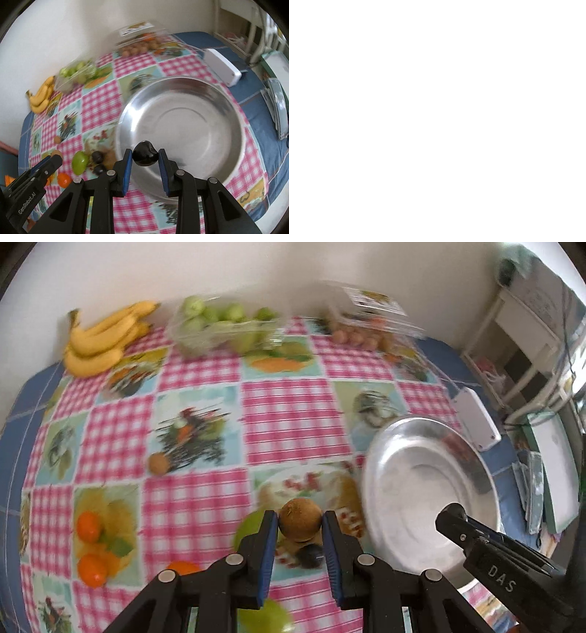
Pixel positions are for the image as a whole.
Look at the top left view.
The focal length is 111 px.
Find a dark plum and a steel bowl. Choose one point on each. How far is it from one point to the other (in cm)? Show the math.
Dark plum: pixel (145, 155), depth ≈ 11.1 cm
Steel bowl: pixel (180, 115), depth ≈ 20.8 cm
Offset across the image ≈ 8.6 cm
Depth offset = 20.8 − 11.1 = 9.7 cm
Distance = √(offset across the image² + depth offset²) = √(8.6² + 9.7²) = 13.0 cm
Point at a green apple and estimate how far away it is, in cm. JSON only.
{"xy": [80, 162], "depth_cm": 18.7}
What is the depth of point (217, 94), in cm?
17.9
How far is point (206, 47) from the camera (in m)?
0.275
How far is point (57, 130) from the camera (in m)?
0.279
